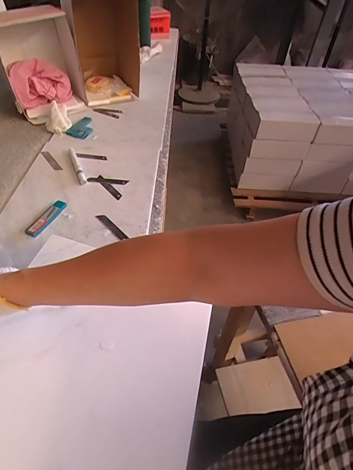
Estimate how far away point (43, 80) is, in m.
0.85
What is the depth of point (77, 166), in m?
0.72
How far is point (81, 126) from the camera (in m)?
0.85
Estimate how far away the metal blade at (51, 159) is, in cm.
74.8
